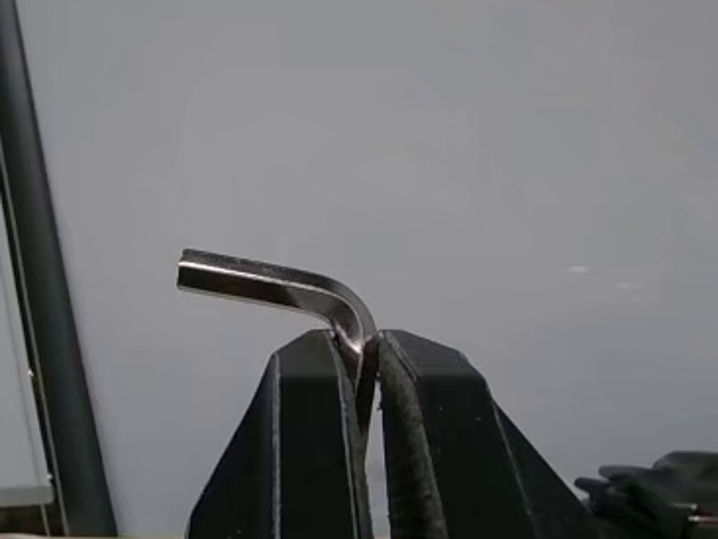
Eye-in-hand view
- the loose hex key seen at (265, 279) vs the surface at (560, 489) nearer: The surface at (560, 489).
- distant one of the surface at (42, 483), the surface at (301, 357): The surface at (42, 483).
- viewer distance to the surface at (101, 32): 81 cm.
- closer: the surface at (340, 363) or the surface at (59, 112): The surface at (340, 363).
